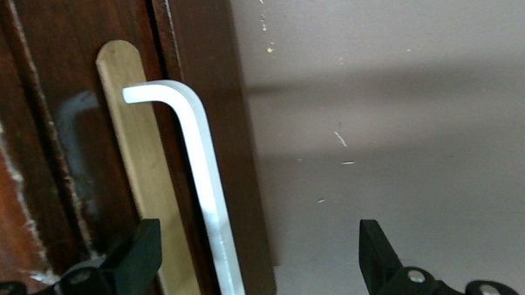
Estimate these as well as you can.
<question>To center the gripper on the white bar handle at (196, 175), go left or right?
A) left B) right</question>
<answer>A)</answer>
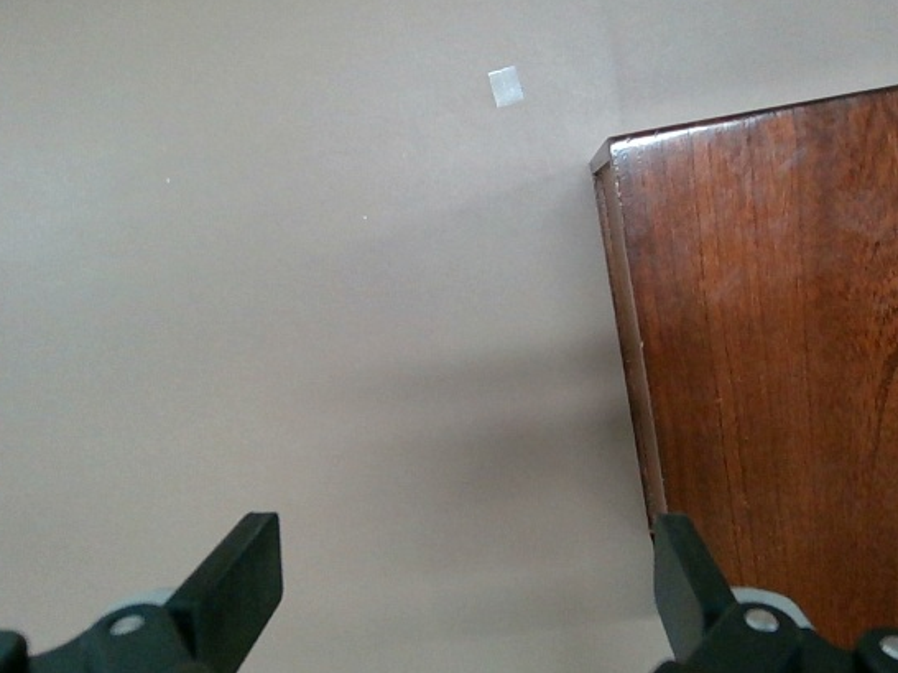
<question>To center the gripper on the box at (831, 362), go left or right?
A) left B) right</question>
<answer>B)</answer>
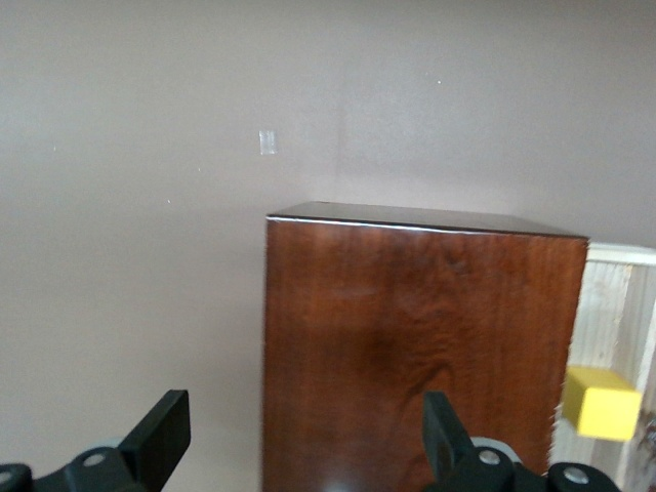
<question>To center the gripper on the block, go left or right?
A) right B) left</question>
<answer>A)</answer>
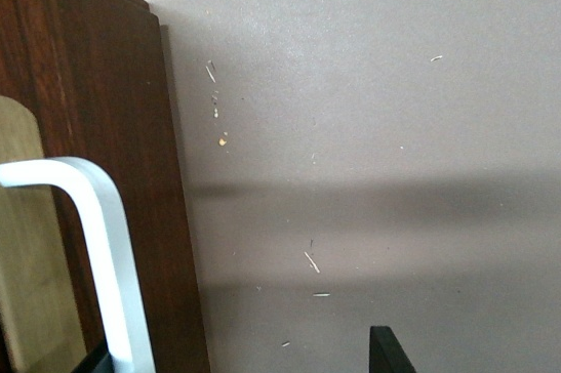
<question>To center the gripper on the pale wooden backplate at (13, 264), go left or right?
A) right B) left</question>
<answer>B)</answer>
